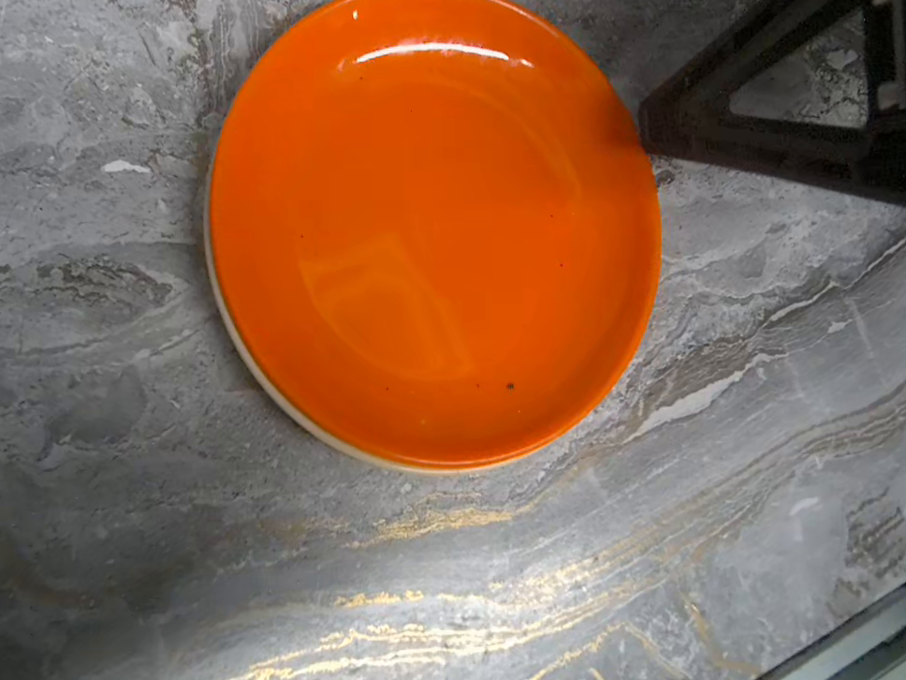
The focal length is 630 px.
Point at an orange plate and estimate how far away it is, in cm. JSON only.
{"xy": [432, 225], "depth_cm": 22.3}
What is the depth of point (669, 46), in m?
0.261
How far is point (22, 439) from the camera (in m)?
0.196
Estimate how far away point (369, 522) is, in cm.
21.2
